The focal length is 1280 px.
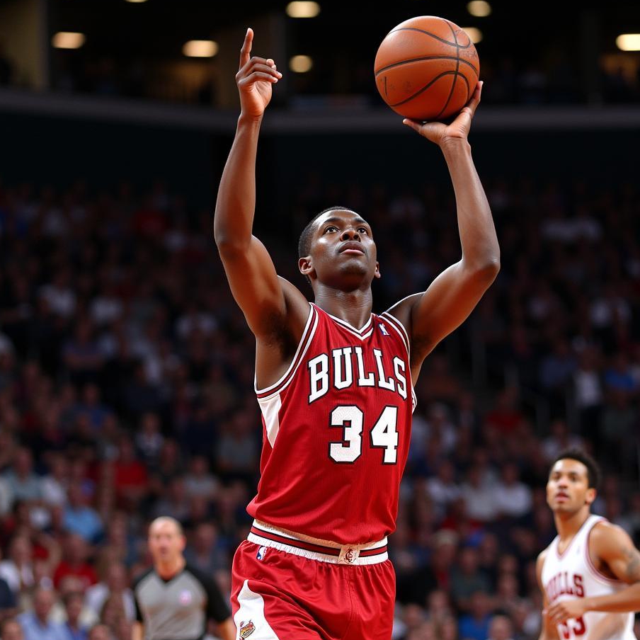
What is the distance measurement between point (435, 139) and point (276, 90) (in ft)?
54.6

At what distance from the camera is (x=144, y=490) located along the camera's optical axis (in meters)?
12.8

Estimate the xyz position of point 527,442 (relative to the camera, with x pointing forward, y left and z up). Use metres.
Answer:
(15.18, -2.46, -1.46)

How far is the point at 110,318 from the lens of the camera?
51.8ft

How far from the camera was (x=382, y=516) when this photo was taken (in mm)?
4482

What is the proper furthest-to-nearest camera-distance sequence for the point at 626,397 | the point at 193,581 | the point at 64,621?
1. the point at 626,397
2. the point at 64,621
3. the point at 193,581

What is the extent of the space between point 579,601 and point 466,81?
2799mm

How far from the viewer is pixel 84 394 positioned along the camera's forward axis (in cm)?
1403

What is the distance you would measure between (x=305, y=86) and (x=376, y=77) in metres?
16.9

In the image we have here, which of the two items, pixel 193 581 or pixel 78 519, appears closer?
pixel 193 581

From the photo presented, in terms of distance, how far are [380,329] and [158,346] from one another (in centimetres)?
1090

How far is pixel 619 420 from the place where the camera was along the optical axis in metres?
15.9

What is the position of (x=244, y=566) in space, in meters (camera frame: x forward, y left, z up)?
(4.43, 0.26, -0.86)

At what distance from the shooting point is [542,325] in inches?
688

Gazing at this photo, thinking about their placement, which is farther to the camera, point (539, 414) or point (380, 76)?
point (539, 414)

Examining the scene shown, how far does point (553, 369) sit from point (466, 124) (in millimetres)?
12298

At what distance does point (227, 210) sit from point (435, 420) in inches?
437

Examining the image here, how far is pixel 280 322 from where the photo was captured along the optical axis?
439 cm

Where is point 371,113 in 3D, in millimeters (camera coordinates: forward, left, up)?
(20917, -838, 3368)

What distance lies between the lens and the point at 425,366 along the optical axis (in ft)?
55.9

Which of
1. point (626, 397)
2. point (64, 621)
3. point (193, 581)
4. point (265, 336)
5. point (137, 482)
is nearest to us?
point (265, 336)

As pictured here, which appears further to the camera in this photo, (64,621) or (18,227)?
(18,227)

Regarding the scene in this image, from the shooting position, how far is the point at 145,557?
450 inches
